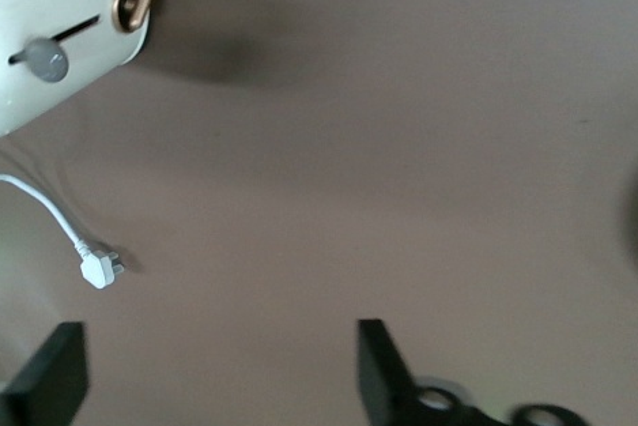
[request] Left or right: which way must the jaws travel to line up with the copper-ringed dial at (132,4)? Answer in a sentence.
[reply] The copper-ringed dial at (132,4) lies to the gripper's left.
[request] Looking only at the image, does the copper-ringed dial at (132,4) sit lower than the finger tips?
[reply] No.
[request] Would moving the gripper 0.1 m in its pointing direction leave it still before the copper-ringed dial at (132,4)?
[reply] yes
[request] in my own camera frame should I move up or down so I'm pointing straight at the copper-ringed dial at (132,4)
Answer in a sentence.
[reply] Aiming the end effector at the copper-ringed dial at (132,4) requires, in the camera image, a move up.
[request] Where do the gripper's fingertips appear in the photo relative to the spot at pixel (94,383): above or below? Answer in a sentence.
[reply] The gripper's fingertips appear above the spot at pixel (94,383) in the photo.
